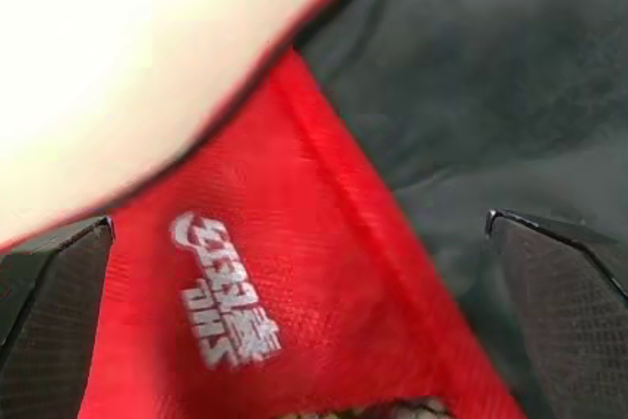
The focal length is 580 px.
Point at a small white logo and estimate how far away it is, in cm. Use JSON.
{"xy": [224, 309], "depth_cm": 12.9}
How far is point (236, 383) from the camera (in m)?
0.122
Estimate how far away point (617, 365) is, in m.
0.070
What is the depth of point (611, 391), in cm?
7.1
